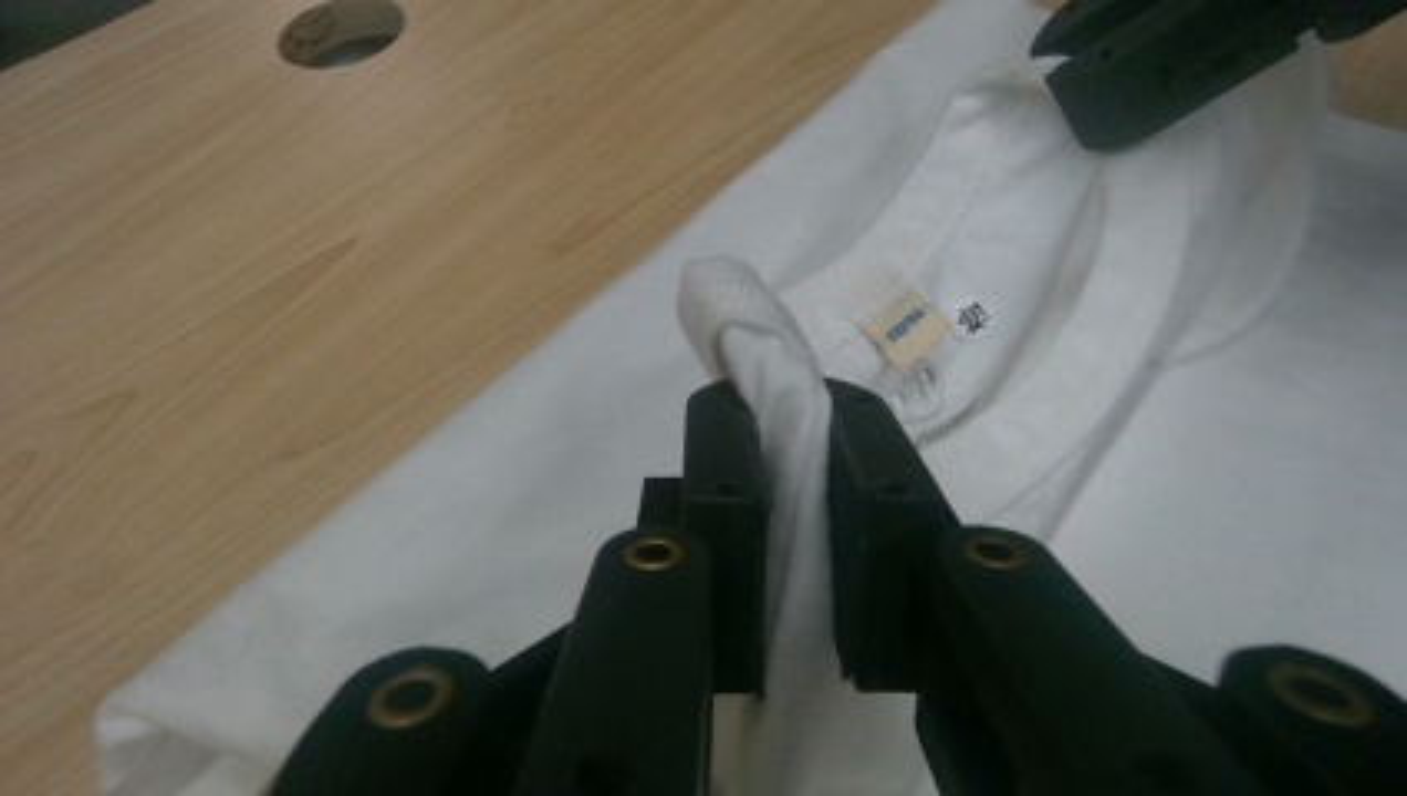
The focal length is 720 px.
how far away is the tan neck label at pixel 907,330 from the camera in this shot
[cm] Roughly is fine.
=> 16 cm
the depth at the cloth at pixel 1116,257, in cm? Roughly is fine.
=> 17 cm
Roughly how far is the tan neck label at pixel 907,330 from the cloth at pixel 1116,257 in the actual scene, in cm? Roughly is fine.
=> 5 cm
